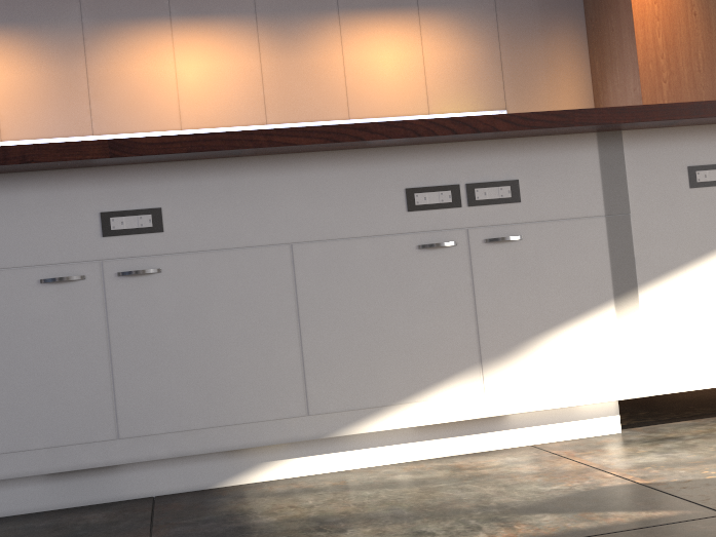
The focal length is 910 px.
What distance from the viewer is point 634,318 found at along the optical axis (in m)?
2.74

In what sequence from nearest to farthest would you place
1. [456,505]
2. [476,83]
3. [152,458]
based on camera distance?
[456,505] → [152,458] → [476,83]

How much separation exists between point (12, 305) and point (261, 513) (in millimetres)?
872

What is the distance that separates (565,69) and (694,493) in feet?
13.4

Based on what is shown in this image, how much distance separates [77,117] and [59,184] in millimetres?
2775

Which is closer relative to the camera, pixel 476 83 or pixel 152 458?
pixel 152 458

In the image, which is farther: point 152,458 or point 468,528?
point 152,458

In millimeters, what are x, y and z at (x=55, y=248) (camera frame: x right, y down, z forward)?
(-806, -52, 2413)

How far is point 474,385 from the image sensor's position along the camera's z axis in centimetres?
263

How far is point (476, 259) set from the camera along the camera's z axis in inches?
104

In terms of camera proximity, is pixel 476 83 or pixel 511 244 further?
pixel 476 83

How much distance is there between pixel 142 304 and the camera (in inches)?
96.5

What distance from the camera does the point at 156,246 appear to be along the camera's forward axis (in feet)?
8.09

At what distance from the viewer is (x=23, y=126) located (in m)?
4.96

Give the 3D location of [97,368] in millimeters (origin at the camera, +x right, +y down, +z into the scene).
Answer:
(-698, 267, 2418)

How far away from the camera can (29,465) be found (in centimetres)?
237

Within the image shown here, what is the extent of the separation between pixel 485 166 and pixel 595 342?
0.62 meters

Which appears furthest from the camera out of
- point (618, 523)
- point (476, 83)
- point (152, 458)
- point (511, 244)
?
point (476, 83)

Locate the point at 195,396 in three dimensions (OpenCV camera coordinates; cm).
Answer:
(-44, 35, 247)

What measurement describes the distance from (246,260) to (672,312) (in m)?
1.29

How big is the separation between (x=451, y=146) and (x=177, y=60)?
2.93 m

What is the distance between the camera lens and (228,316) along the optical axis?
8.19 ft

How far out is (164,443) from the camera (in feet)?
8.02
